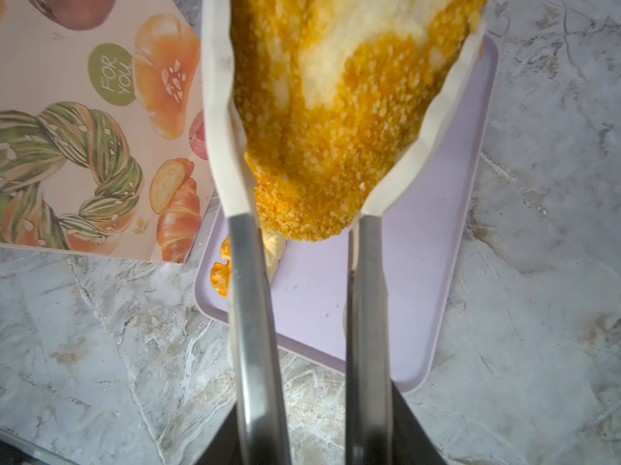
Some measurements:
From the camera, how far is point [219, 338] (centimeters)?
30.8
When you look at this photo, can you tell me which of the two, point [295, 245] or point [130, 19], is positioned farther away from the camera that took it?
point [295, 245]
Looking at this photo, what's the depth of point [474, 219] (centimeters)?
26.7
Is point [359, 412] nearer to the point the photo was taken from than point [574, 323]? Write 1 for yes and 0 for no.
1
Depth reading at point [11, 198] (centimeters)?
16.1
